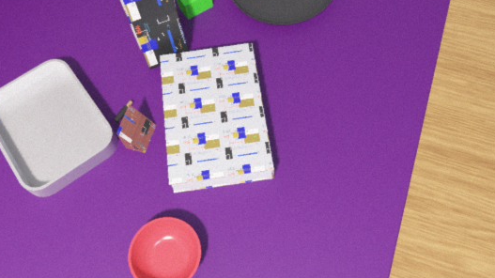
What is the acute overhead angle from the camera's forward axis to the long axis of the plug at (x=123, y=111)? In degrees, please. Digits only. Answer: 36
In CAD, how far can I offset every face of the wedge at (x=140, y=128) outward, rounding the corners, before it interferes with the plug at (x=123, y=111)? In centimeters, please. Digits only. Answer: 2.0
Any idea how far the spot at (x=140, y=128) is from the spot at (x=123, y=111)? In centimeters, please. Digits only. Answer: 4.7
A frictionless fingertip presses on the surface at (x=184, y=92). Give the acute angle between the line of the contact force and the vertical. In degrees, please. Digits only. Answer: 0
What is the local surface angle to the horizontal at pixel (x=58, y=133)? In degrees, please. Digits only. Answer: 0
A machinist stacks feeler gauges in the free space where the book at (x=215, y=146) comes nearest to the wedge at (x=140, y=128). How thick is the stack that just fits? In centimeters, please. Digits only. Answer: 1.7
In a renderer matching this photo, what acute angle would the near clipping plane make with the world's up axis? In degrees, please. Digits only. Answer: 67
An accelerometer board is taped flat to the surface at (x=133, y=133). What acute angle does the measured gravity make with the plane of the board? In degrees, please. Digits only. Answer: 29
